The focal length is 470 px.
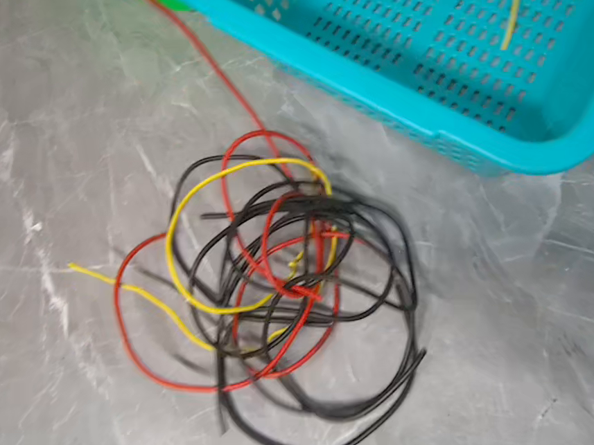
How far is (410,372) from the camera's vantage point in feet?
0.90

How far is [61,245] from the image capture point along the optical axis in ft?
1.20

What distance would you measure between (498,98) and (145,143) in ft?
0.87

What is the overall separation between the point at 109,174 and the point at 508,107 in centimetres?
29.7

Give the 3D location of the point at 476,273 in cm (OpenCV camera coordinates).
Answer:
(11.3, 2.9, 28.1)

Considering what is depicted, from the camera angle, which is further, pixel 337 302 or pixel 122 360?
pixel 122 360

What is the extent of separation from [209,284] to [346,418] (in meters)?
0.12

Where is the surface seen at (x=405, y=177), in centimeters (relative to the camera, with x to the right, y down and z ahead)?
(7.6, -2.9, 31.2)

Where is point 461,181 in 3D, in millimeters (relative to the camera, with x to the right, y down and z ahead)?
(111, -26, 300)

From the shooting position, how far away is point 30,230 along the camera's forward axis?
377 millimetres

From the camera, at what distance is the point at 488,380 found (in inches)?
10.32

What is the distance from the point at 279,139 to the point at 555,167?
205 millimetres

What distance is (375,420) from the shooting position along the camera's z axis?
27.3 cm

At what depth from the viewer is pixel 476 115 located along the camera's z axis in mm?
313

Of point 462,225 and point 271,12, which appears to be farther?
point 271,12

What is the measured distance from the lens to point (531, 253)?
0.904 ft

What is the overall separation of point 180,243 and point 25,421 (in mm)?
143

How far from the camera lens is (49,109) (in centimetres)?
41.1

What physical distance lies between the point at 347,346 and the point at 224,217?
12.1 centimetres

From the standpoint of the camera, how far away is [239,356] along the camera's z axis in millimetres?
304

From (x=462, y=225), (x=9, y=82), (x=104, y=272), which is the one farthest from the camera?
(x=9, y=82)

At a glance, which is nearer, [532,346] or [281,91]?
[532,346]

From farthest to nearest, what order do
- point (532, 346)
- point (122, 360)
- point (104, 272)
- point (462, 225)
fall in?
point (104, 272), point (122, 360), point (462, 225), point (532, 346)
